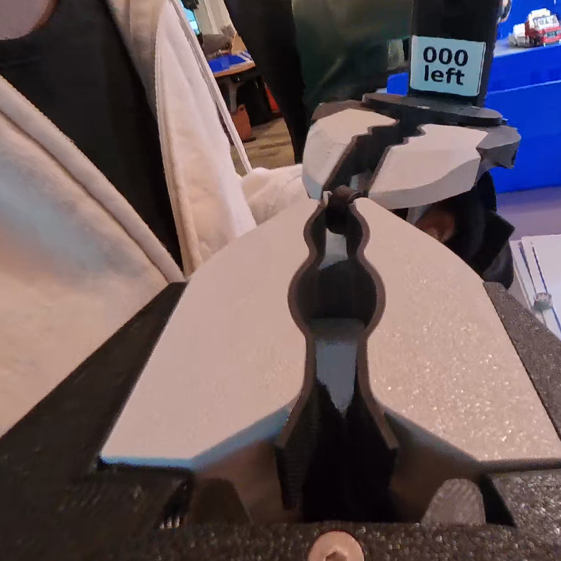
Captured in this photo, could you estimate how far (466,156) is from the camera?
0.16 metres

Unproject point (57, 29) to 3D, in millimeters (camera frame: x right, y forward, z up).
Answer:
(-102, 229, 120)

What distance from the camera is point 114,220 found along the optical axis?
218 millimetres

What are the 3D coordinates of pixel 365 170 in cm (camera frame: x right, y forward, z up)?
(3.5, 18.0, 4.5)

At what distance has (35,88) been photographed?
21.9 centimetres

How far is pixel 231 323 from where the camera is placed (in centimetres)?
8.8

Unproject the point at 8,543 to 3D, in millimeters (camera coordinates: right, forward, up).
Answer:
(-30, 63, -29)

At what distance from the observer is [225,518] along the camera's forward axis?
2.42 inches

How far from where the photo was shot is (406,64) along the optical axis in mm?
859

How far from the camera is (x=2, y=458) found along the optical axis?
0.07 metres

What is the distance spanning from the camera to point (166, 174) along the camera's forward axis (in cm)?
27.1

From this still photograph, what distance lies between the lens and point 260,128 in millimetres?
4517
